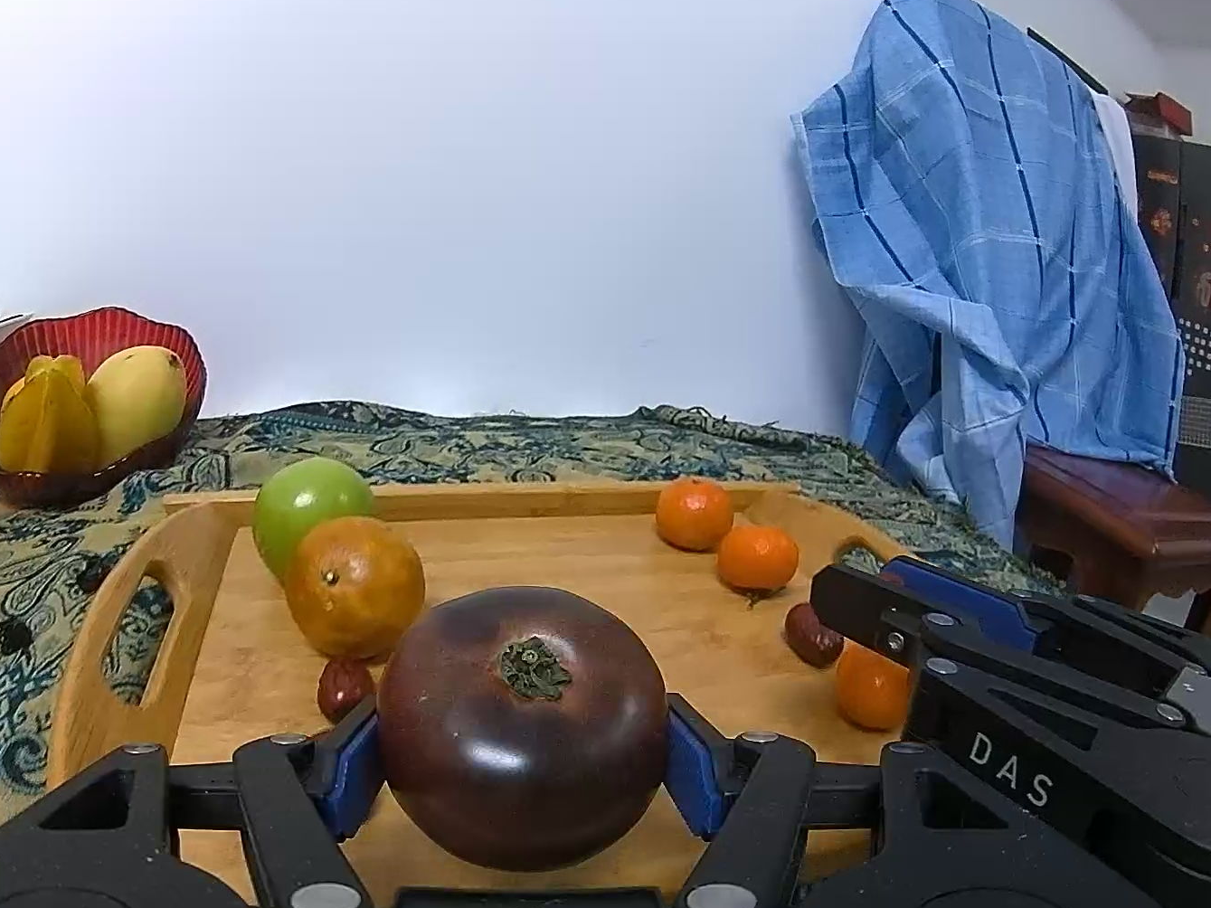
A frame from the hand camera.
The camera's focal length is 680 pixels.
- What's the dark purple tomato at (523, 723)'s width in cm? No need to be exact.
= 6
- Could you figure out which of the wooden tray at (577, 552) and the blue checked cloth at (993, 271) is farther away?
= blue checked cloth
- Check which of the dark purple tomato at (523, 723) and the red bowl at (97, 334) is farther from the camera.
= red bowl
